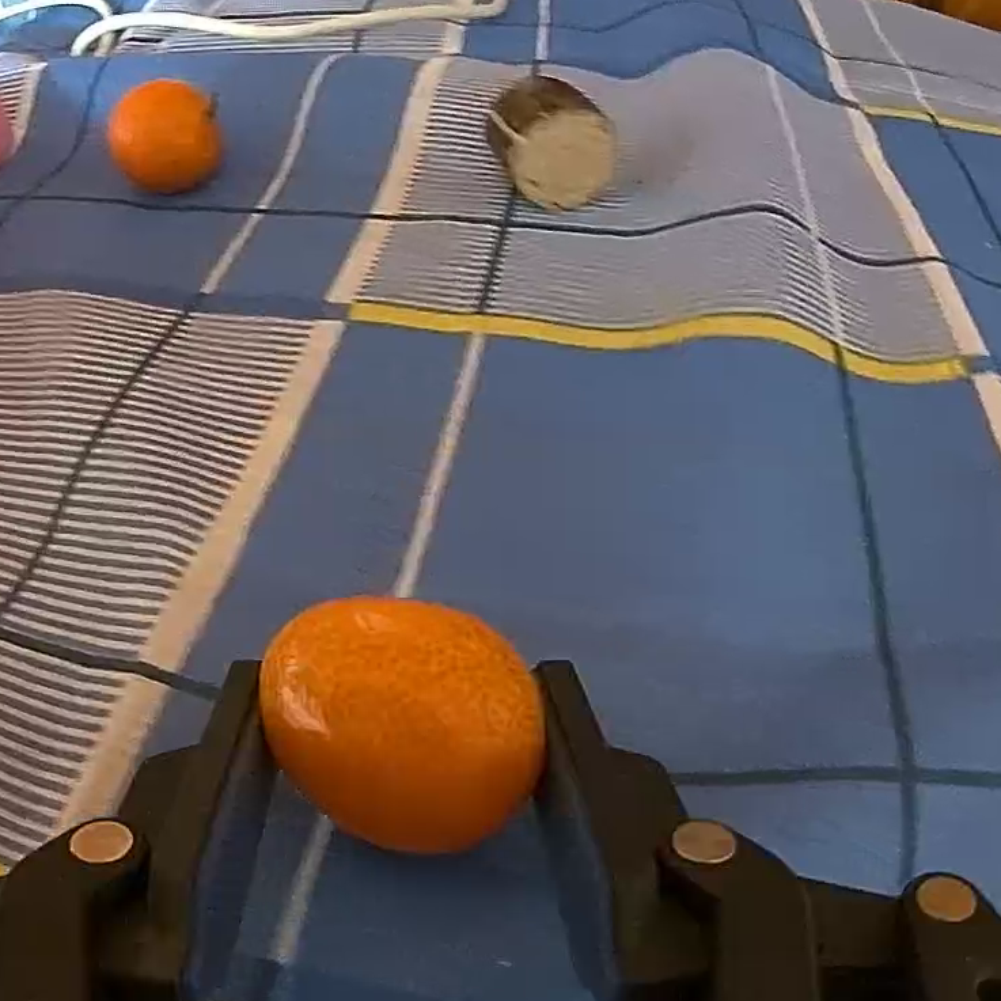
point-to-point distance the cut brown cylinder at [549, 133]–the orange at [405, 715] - 17.7 cm
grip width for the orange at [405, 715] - 3.6 cm
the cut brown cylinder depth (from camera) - 21.9 cm
